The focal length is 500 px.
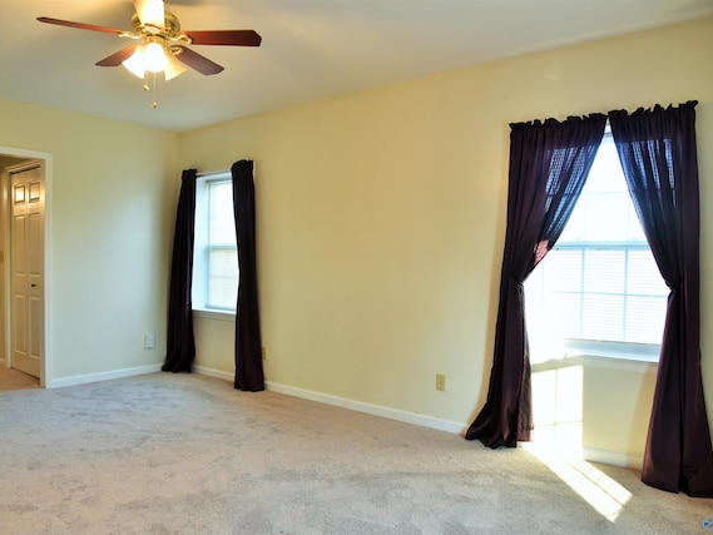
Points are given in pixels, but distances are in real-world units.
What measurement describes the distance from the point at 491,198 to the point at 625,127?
0.87m

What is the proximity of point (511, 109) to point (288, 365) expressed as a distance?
2754mm

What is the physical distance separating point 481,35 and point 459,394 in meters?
2.31

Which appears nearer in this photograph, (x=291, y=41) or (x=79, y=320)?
(x=291, y=41)

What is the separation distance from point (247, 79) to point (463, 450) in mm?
3019

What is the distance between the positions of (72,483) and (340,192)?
267 cm

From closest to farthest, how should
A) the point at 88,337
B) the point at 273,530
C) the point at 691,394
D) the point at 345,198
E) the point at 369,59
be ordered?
the point at 273,530 → the point at 691,394 → the point at 369,59 → the point at 345,198 → the point at 88,337

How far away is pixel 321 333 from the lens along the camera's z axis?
4197 mm

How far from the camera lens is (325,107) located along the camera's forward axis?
13.7 feet

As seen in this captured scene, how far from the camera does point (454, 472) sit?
281 centimetres

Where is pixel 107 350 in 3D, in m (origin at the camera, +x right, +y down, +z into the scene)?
(-2.48, 0.82, 4.92)

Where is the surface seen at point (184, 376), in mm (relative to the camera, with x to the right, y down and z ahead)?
(-1735, 1102, 5013)

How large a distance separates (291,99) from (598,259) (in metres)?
2.71

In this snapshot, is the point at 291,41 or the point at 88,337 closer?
the point at 291,41

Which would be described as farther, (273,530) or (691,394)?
(691,394)

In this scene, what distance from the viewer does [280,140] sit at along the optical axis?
4480mm

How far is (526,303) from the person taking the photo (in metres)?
3.23

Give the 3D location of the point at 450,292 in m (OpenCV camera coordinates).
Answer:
(0.66, 0.18, 3.50)

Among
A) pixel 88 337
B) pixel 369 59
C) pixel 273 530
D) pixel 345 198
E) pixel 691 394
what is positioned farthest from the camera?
pixel 88 337

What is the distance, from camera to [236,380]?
14.9 feet

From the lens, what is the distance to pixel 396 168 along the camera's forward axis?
3.76 metres

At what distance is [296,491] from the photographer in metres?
2.56

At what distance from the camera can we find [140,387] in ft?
15.0
